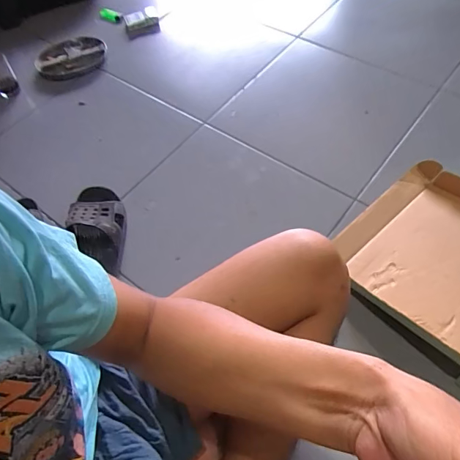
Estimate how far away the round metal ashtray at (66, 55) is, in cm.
113.1
